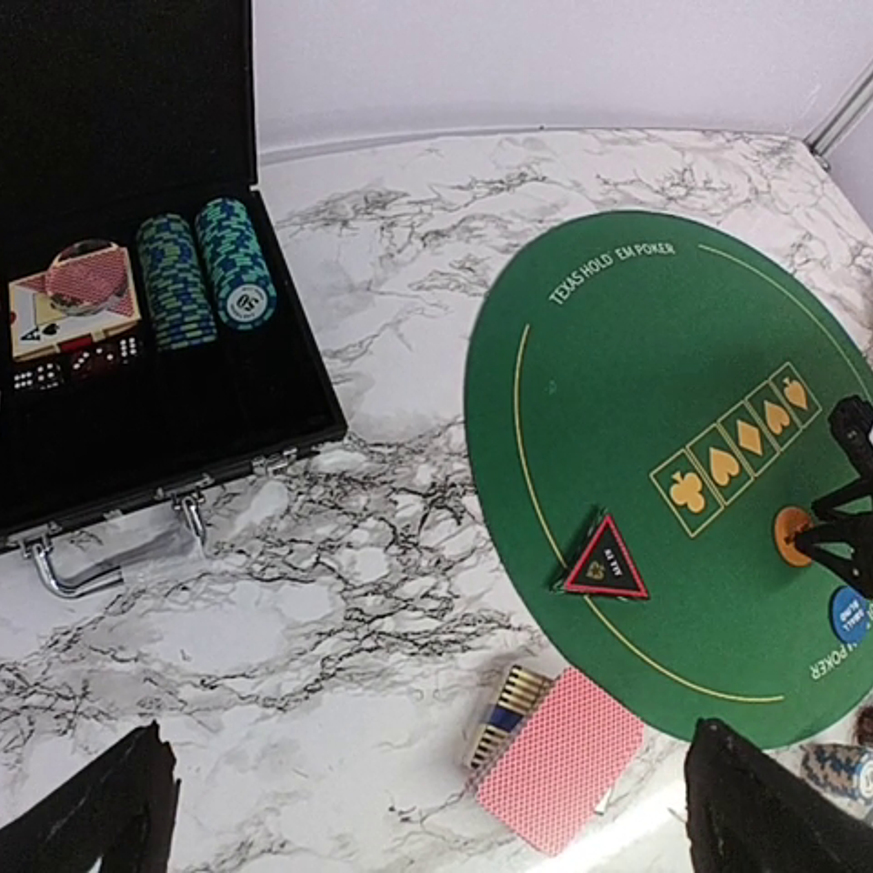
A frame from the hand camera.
1. What two moves in the plane normal to the approach direction would put the TCP in line with the black case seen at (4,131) in inches?
Correction is 10 inches left and 6 inches up.
